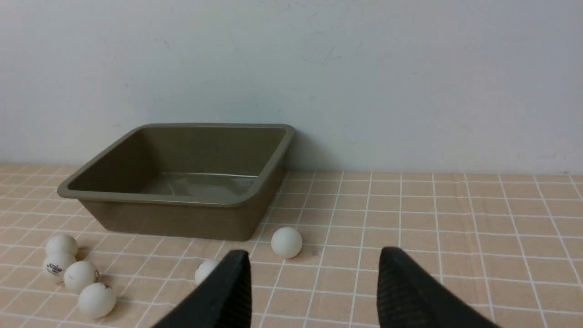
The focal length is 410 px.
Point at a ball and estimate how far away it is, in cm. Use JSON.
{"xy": [286, 238], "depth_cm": 51.4}
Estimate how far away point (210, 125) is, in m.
0.709
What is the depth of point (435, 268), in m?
0.489
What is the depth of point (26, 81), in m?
0.768
